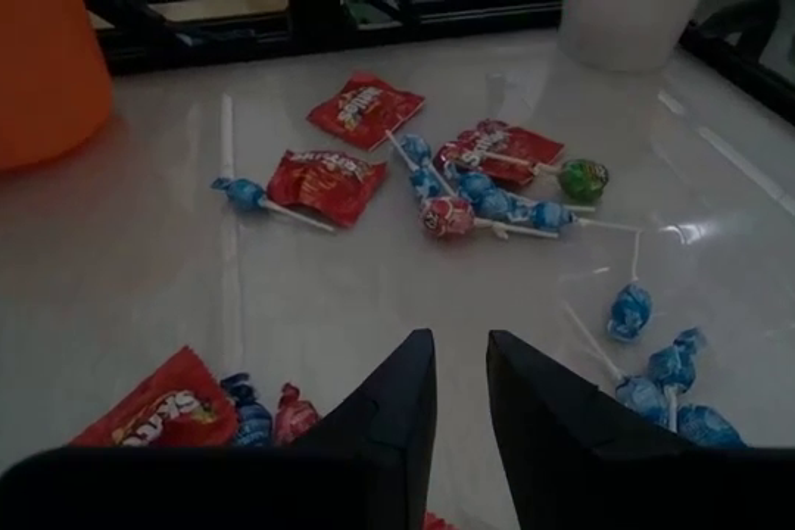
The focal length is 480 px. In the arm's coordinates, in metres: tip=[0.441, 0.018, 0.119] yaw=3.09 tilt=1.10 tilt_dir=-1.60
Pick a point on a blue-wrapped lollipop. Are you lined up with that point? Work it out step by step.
Blue-wrapped lollipop: at (672, 370)
Spot straight below the gripper: (453, 510)
Offset right in the picture ≈ 0.107 m
Offset up in the picture ≈ 0.059 m
Picture right, in the arm's axes = (cos(yaw), sin(yaw)) = (cos(3.09), sin(3.09)) = (-0.999, 0.052)
Picture up, in the arm's axes = (-sin(yaw), cos(yaw)) = (-0.052, -0.999)
Move = offset right × picture right + offset up × picture up = 0.107 × (-0.999, 0.052) + 0.059 × (-0.052, -0.999) = (-0.110, -0.053) m
New position = tip + move = (0.441, 0.018) + (-0.110, -0.053) = (0.331, -0.035) m
Length of the move = √((-0.110)² + (-0.053)²) = 0.122 m
Lined up (within 0.02 m)? 0.122 ≥ 0.02, so no
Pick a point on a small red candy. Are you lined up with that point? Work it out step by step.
Small red candy: at (446, 212)
Spot straight below the gripper: (453, 510)
Offset right in the picture ≈ 0.003 m
Offset up in the picture ≈ 0.162 m
Picture right, in the arm's axes = (cos(yaw), sin(yaw)) = (cos(3.09), sin(3.09)) = (-0.999, 0.052)
Picture up, in the arm's axes = (-sin(yaw), cos(yaw)) = (-0.052, -0.999)
Move = offset right × picture right + offset up × picture up = 0.003 × (-0.999, 0.052) + 0.162 × (-0.052, -0.999) = (-0.011, -0.162) m
New position = tip + move = (0.441, 0.018) + (-0.011, -0.162) = (0.430, -0.144) m
Length of the move = √((-0.011)² + (-0.162)²) = 0.162 m
Lined up (within 0.02 m)? 0.162 ≥ 0.02, so no
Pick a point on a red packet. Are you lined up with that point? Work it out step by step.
Red packet: at (174, 412)
Spot straight below the gripper: (453, 510)
Offset right in the picture ≈ -0.118 m
Offset up in the picture ≈ 0.030 m
Picture right, in the arm's axes = (cos(yaw), sin(yaw)) = (cos(3.09), sin(3.09)) = (-0.999, 0.052)
Picture up, in the arm's axes = (-sin(yaw), cos(yaw)) = (-0.052, -0.999)
Move = offset right × picture right + offset up × picture up = -0.118 × (-0.999, 0.052) + 0.030 × (-0.052, -0.999) = (0.116, -0.036) m
New position = tip + move = (0.441, 0.018) + (0.116, -0.036) = (0.557, -0.018) m
Length of the move = √(0.116² + (-0.036)²) = 0.121 m
Lined up (within 0.02 m)? 0.121 ≥ 0.02, so no
